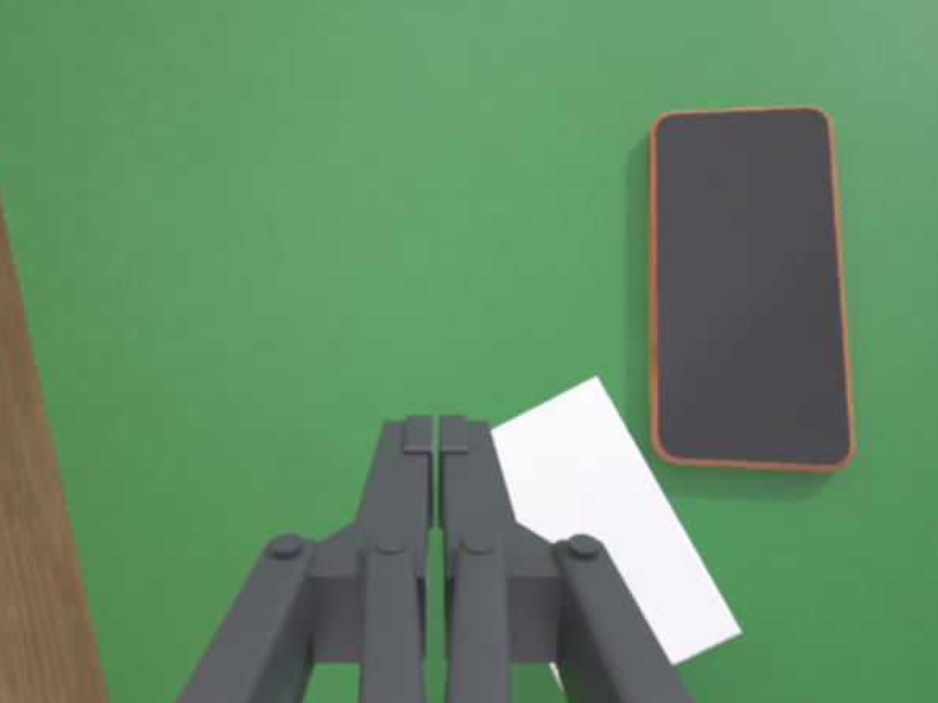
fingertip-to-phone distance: 173 mm
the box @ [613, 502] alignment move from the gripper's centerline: 61 mm to the right / 58 mm down
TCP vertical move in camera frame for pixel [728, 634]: down
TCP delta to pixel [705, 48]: 118 mm to the right / 96 mm up / 190 mm forward
